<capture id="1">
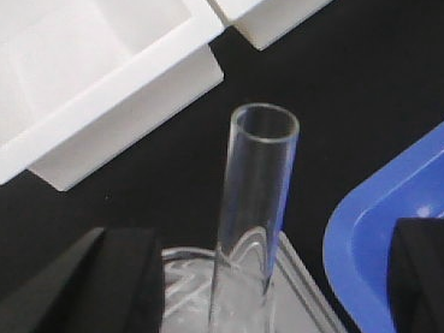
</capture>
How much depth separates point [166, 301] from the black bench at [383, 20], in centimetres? 5.5 centimeters
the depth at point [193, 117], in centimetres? 38.7 centimeters
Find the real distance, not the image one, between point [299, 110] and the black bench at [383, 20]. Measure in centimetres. 8.3 centimeters
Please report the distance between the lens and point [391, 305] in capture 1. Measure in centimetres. 10.4 centimeters
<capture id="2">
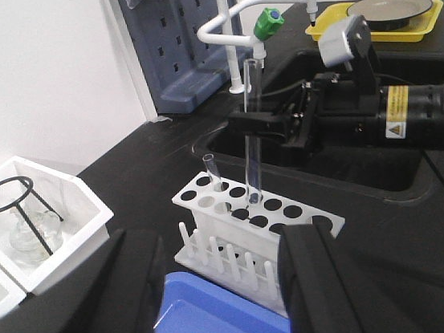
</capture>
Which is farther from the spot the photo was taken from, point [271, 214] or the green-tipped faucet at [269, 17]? the green-tipped faucet at [269, 17]
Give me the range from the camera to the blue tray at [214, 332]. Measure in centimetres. 48.6 centimeters
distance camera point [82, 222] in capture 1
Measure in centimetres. 37.6 centimeters
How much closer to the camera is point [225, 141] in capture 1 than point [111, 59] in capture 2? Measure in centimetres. 48.4 centimeters
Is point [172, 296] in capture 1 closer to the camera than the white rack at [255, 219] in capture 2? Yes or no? yes
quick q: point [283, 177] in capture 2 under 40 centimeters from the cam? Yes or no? no
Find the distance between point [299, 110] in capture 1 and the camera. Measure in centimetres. 35.2 centimeters
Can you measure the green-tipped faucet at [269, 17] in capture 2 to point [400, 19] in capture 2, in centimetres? 53.8 centimeters
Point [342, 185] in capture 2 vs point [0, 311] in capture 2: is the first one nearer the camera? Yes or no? no
